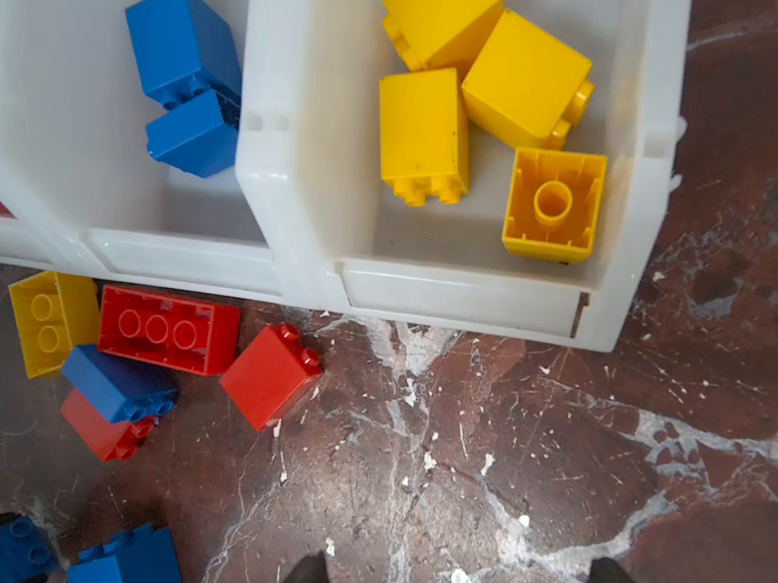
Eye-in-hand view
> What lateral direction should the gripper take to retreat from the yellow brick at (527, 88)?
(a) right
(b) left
(b)
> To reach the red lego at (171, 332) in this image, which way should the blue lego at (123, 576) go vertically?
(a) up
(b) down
(a)
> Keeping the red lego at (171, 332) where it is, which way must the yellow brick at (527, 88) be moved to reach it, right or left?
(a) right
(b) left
(b)
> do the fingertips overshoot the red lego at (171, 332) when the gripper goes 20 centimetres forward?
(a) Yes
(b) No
(a)
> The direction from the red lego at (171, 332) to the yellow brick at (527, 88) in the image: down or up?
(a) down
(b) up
(b)
